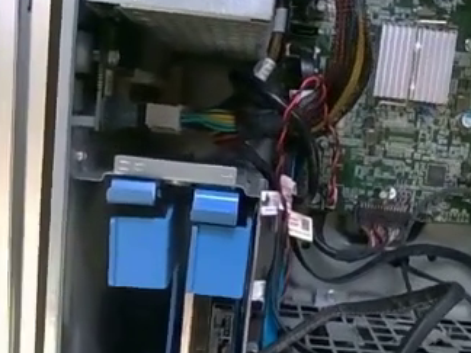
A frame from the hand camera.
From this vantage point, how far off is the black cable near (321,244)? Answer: 35.1 cm.
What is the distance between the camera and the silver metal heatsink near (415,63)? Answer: It's roughly 33.1 cm from the lens.
